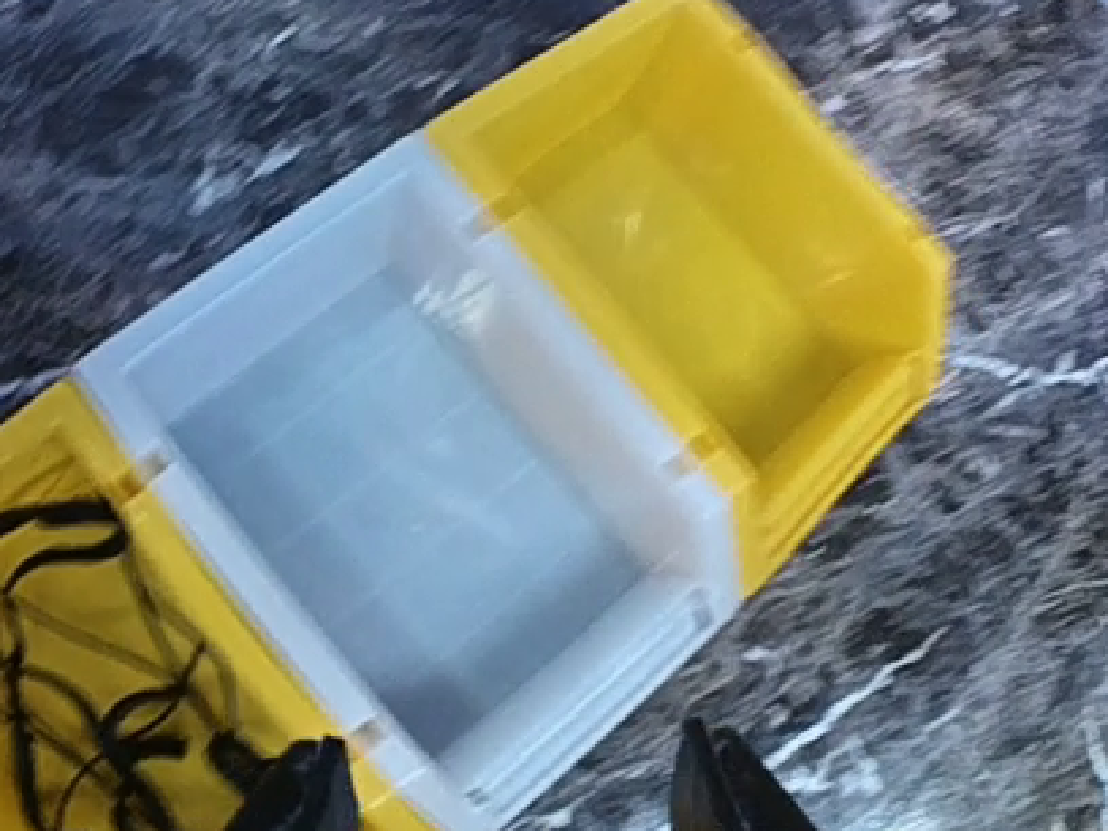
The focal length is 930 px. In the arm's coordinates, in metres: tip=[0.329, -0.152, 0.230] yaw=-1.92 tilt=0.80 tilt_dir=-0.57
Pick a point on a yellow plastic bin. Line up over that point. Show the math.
Yellow plastic bin: pixel (658, 164)
Where the gripper would land: (372, 671)
Gap right in the picture ~ 0.110 m
Gap up in the picture ~ 0.193 m
Picture right, in the arm's axes = (cos(yaw), sin(yaw)) = (cos(-1.92), sin(-1.92)) = (-0.342, -0.940)
Picture up, in the arm's axes = (-sin(yaw), cos(yaw)) = (0.940, -0.342)
Move = gap right * picture right + gap up * picture up = 0.110 * (-0.342, -0.940) + 0.193 * (0.940, -0.342) = (0.144, -0.169) m
Goal = tip + move = (0.329, -0.152) + (0.144, -0.169) = (0.473, -0.321) m
Length of the move = sqrt(0.144**2 + (-0.169)**2) = 0.222 m
Lined up already (within 0.02 m)? 0.222 >= 0.02, so no
